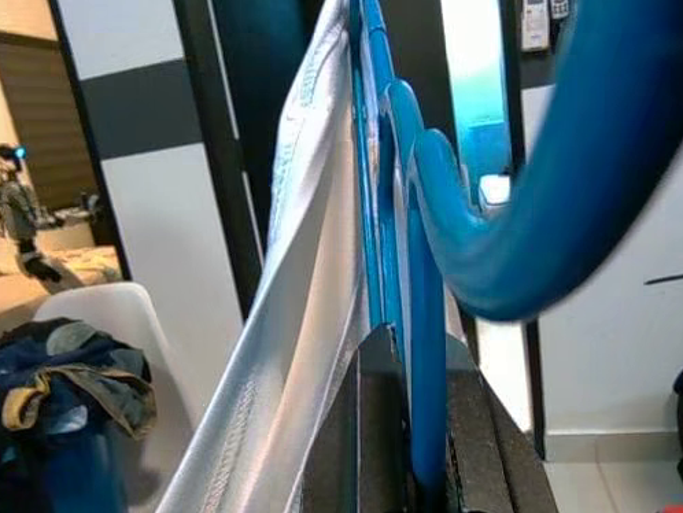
Tell me the depth offset from the spot at (443, 391) to the spot at (89, 395). Report lengths in cm. Roughly is fine. Tell me briefly.
77 centimetres, approximately.
Find the distance between the spot at (510, 225) and the camera. Report lengths in cm. Roughly is fine. Answer in a sentence.
That's 6 centimetres.
Depth difference? the spot at (14, 386) vs. the spot at (472, 379). Report lengths in cm. Roughly is fine. Answer in a sentence.
It's 72 centimetres farther away.
What is the direct line distance between the spot at (89, 395) and the spot at (472, 379), in cm? Roughly is fine. Tell me briefly.
About 88 centimetres apart.
How far is the spot at (535, 460) from me, looking through this camera, in cm? Roughly is fine. Tell me briefly.
Looks like 7 centimetres.
Q: distance between the spot at (535, 460) and the spot at (510, 225), in cm? Roughly is fine. Answer in a sentence.
That's roughly 3 centimetres.
What distance is the spot at (349, 497) from the camera at, in cm? Roughly is fine. Tell me briefly.
Close to 6 centimetres.
